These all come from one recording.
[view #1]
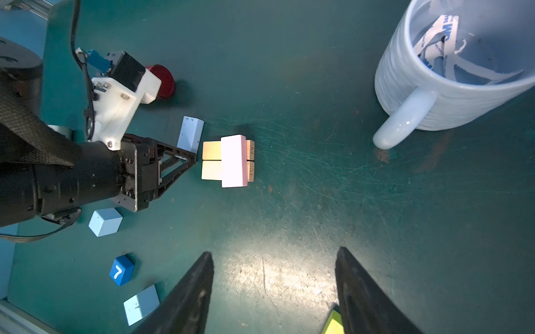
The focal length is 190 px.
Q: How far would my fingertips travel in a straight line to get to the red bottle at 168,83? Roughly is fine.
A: 31 cm
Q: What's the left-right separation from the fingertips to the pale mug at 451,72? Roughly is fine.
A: 18 cm to the right
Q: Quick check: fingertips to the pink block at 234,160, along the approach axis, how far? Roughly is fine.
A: 14 cm
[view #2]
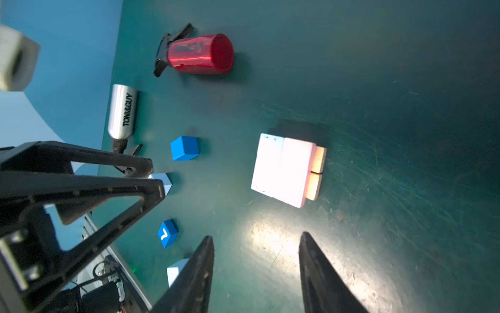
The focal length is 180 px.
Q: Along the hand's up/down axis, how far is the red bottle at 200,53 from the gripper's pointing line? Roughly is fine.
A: 8 cm up
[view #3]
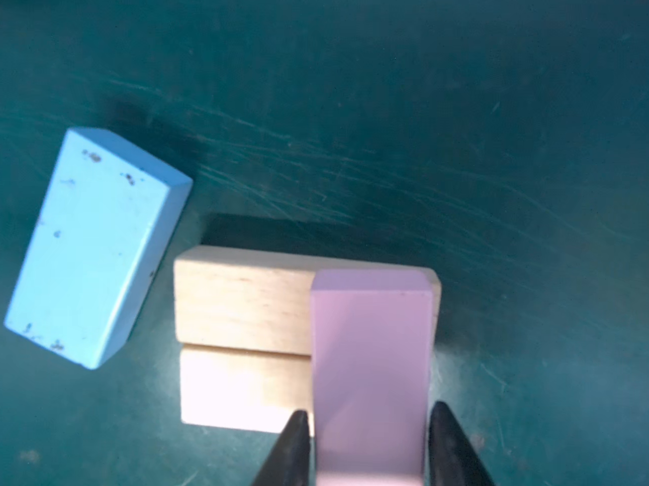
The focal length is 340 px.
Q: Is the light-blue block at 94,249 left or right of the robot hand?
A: left
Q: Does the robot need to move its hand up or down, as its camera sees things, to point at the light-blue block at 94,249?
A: up
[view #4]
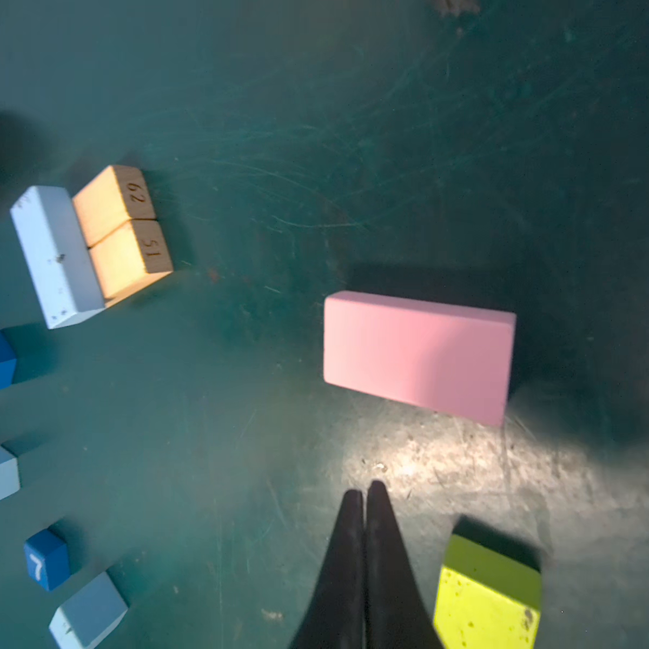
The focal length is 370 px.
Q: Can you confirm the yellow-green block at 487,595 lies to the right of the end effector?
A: yes
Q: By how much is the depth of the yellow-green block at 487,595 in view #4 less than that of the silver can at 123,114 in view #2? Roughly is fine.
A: 27 cm
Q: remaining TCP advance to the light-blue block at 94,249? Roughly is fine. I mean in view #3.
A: 2 cm
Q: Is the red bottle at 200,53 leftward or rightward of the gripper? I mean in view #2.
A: left
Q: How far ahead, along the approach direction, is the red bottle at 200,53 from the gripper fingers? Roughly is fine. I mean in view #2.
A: 20 cm
